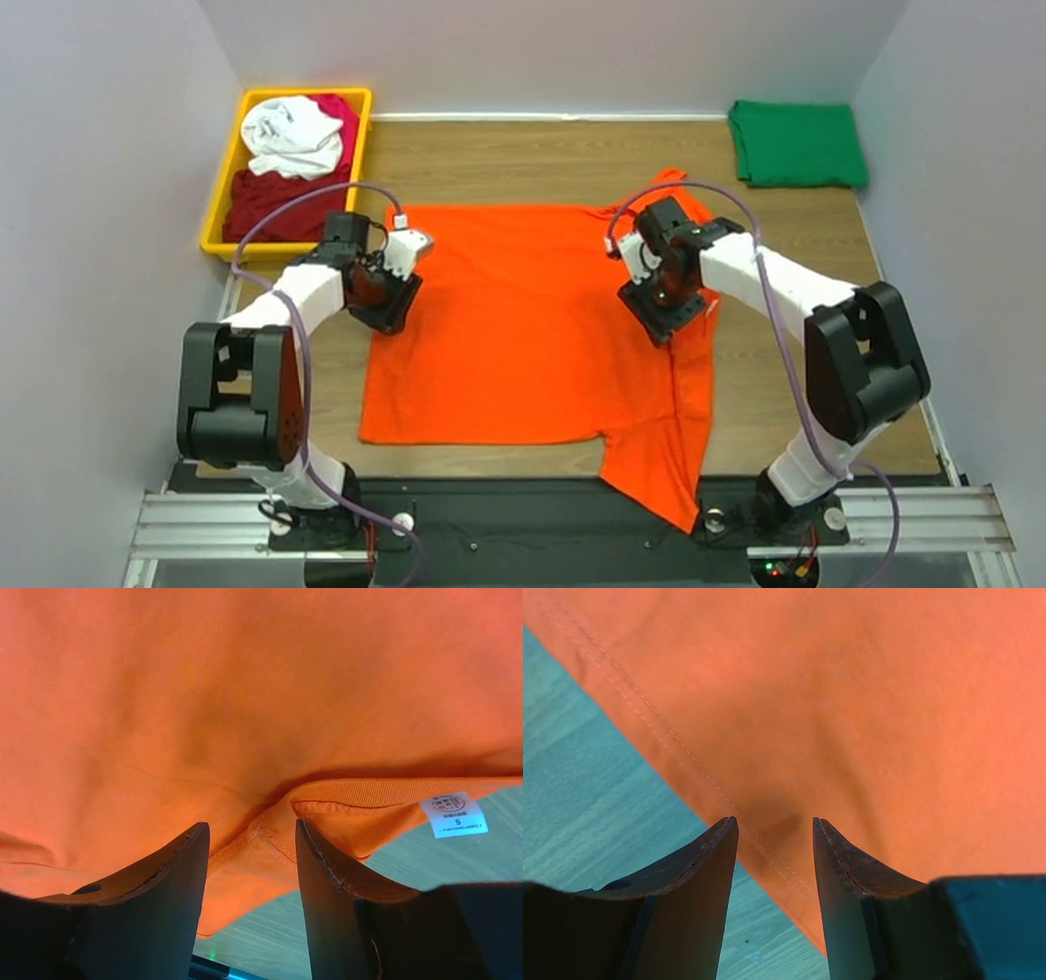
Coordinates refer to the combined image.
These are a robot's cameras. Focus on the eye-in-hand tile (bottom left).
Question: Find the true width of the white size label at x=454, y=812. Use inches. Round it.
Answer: roughly 1 in

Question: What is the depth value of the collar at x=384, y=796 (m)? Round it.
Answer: roughly 0.17 m

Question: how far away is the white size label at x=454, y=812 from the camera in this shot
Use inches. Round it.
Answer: roughly 7 in

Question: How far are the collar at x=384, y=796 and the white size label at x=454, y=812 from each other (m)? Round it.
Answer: roughly 0.04 m

